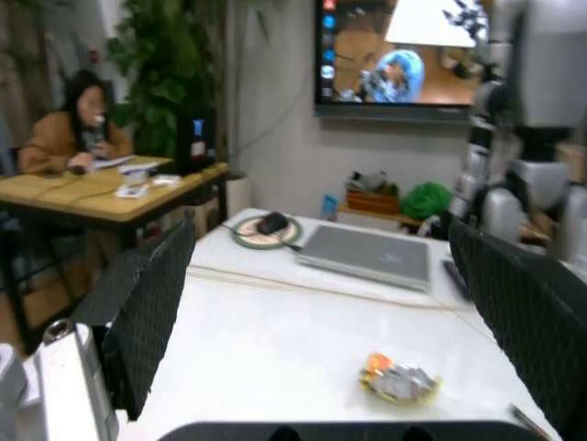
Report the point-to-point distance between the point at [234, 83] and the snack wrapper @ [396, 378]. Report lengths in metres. Approx. 2.66 metres.
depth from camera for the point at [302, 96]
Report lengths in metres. Approx. 2.60 metres.
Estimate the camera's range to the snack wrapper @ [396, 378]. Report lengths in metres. Approx. 0.42 metres.
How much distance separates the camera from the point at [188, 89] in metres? Approx. 2.50 metres.
